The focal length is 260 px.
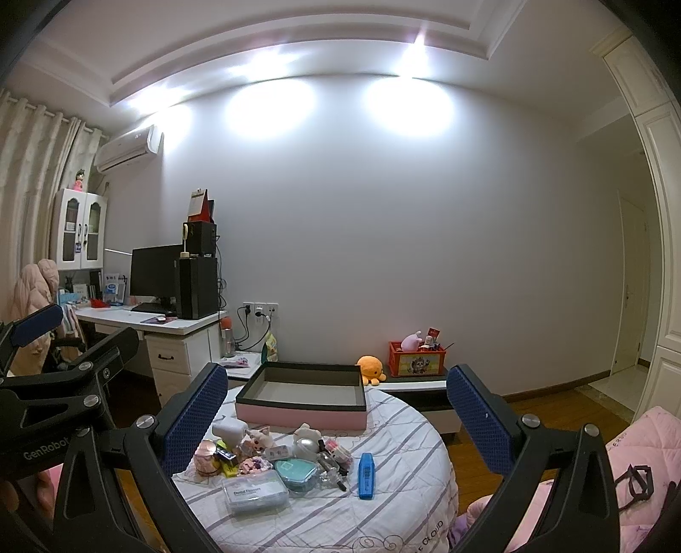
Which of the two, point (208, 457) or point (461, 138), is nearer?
point (208, 457)

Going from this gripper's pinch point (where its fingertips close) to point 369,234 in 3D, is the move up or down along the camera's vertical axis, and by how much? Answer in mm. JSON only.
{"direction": "up", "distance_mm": 402}

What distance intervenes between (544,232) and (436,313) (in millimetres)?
1160

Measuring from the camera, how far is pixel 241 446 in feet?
1.23

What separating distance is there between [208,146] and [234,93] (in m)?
0.53

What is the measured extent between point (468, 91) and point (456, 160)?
756mm

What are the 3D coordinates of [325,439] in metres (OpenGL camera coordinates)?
(-0.019, -0.289, -0.457)

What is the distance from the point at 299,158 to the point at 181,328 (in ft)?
4.22

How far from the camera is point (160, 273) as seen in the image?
1540 mm

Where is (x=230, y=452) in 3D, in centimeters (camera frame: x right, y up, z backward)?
(-17.3, -26.6, -35.2)

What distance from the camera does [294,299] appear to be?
1684 mm

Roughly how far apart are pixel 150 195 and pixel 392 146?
194.6 cm

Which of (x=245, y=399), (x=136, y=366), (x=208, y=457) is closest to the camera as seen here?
(x=208, y=457)

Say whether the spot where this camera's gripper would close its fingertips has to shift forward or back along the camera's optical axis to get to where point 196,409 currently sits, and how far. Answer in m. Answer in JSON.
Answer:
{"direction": "back", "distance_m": 0.047}

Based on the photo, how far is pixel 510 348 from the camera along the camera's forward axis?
64.62 inches

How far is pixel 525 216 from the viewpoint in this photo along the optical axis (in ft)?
5.08

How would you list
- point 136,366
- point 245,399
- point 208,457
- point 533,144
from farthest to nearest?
1. point 136,366
2. point 533,144
3. point 245,399
4. point 208,457

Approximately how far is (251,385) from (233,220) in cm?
137.4

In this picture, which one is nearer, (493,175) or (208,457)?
(208,457)

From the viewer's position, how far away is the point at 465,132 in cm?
151.9

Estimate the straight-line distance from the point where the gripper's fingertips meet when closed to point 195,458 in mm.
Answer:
362

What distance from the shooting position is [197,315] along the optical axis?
1408 mm

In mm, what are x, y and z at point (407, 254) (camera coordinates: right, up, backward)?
(463, 242, -1626)

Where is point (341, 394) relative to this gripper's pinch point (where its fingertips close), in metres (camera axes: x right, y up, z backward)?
(0.016, -0.232, -0.524)

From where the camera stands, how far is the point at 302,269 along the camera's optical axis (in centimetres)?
166.5

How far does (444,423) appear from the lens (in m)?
1.30
